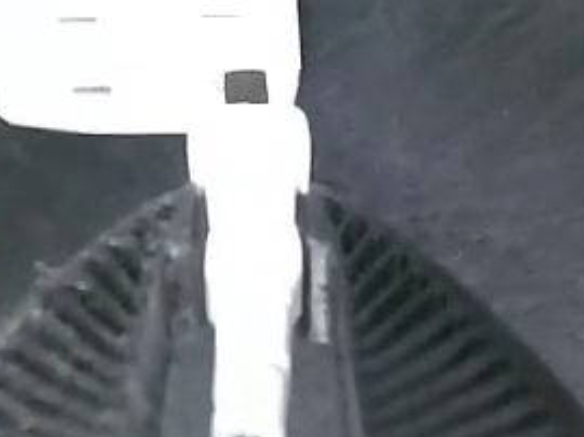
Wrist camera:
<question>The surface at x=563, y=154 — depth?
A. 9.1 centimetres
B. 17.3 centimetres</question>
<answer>B</answer>
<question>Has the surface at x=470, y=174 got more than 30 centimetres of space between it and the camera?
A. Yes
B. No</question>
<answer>B</answer>
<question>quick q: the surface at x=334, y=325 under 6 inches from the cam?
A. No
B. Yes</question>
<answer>B</answer>
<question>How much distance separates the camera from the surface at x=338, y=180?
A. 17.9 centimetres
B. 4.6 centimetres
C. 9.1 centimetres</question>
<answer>A</answer>
